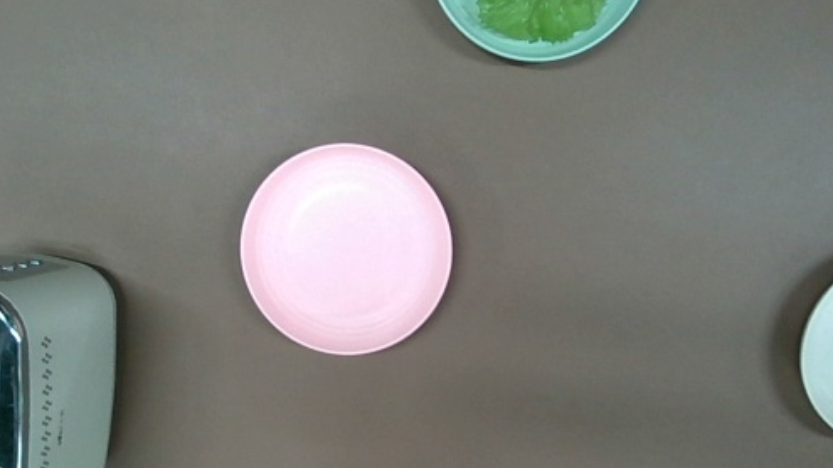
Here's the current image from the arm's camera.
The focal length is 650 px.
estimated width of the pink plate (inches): 7.9
